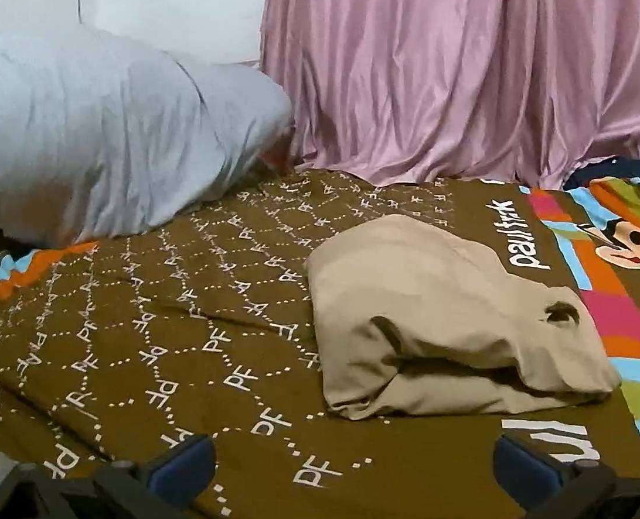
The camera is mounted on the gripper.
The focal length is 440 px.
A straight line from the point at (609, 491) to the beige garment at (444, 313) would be 24.9 cm long.
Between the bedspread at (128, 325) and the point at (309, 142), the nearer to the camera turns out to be the bedspread at (128, 325).
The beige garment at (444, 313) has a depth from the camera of 31.4 cm.
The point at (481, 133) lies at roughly 131.5 cm from the camera.
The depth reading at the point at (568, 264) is 65.9 cm.
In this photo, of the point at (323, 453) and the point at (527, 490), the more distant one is the point at (323, 453).
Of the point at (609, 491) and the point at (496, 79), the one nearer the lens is the point at (609, 491).
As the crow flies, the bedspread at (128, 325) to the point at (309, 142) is 118.3 cm.
